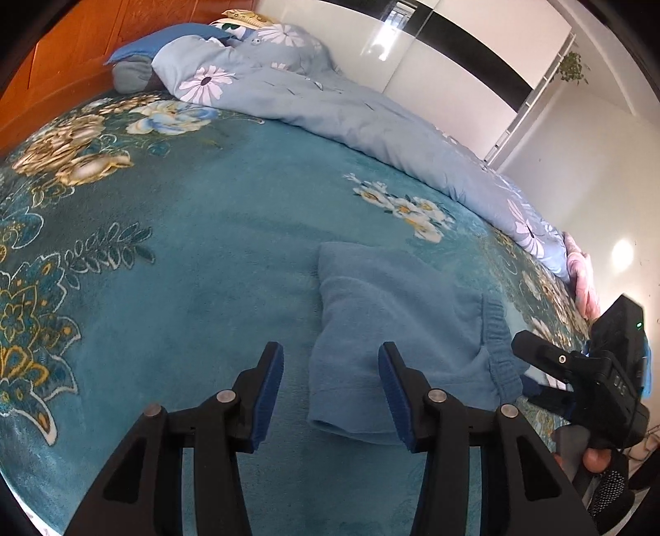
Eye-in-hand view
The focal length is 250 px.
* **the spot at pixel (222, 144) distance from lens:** 32.3 centimetres
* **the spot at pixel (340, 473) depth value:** 13.6 centimetres
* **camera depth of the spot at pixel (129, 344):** 13.0 centimetres
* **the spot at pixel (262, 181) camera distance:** 30.0 centimetres
